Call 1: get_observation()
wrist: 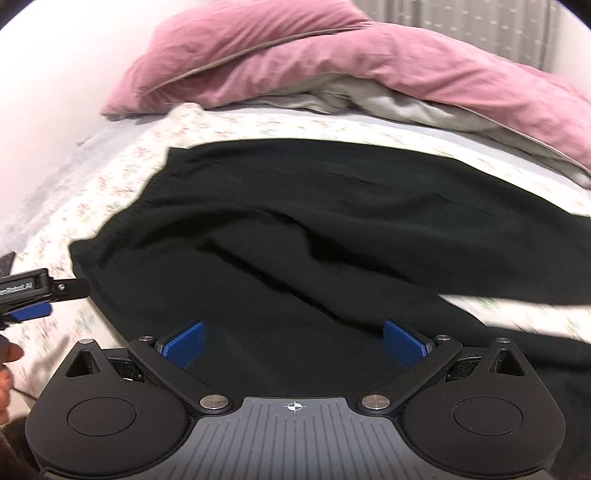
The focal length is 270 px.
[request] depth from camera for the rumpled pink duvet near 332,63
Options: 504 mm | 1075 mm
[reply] 504 mm
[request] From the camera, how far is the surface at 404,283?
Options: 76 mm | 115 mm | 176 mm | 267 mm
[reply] 267 mm
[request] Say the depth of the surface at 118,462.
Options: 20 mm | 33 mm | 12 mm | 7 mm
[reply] 33 mm
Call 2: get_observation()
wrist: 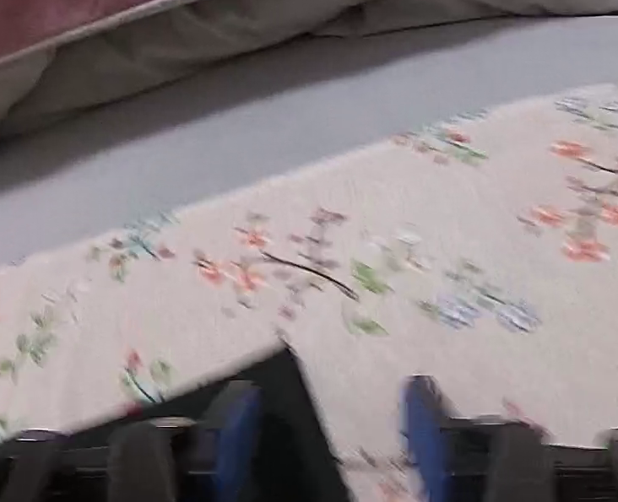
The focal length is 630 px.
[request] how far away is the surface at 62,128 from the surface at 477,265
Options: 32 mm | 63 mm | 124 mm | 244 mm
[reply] 244 mm
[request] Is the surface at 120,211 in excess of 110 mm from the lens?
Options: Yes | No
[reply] Yes
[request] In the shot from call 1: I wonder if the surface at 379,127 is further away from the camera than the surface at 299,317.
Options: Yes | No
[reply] Yes
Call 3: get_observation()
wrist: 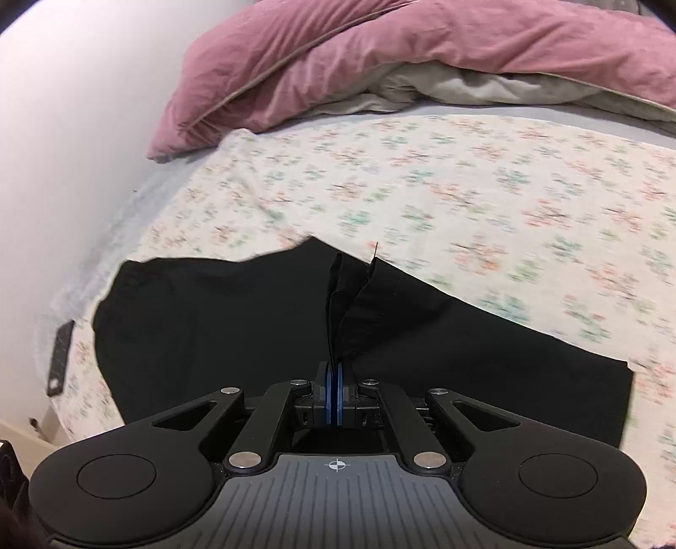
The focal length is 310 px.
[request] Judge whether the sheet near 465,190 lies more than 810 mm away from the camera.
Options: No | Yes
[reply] No
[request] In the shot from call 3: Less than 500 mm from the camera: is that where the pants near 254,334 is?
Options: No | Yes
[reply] Yes
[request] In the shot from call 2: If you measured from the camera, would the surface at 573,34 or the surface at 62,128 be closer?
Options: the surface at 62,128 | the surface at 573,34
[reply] the surface at 573,34
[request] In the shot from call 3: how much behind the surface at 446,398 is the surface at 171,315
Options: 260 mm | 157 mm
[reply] 260 mm
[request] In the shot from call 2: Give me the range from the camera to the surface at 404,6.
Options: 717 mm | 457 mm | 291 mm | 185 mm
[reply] 291 mm
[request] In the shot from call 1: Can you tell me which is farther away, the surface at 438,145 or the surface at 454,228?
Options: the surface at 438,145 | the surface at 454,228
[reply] the surface at 438,145
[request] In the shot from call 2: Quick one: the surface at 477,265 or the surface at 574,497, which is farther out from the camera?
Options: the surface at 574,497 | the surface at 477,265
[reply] the surface at 477,265
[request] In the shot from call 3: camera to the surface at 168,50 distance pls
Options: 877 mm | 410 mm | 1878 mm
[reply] 877 mm
